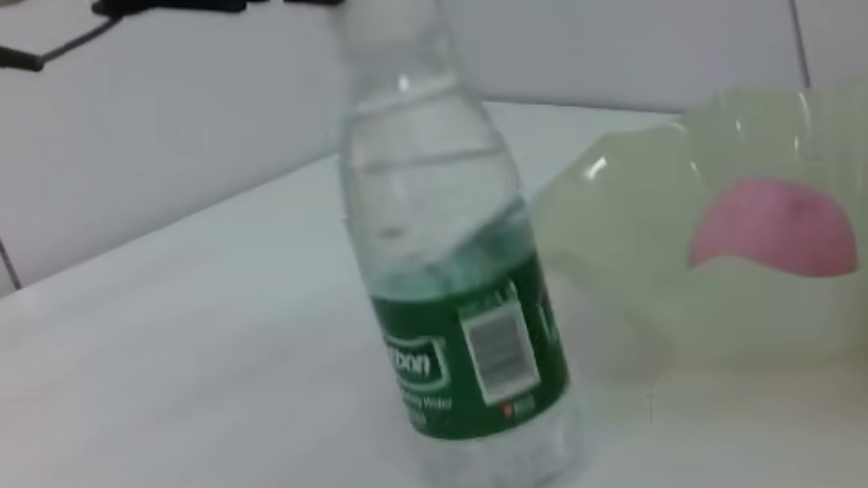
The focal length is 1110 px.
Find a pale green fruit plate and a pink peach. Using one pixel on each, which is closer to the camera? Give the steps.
Pale green fruit plate: pixel (623, 210), depth ≈ 51.6 cm
Pink peach: pixel (773, 230), depth ≈ 43.3 cm
Compare the depths: 43.3 < 51.6
Closer to the camera: pink peach
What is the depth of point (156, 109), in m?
0.881
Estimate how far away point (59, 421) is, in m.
0.563
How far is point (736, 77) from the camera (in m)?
0.716
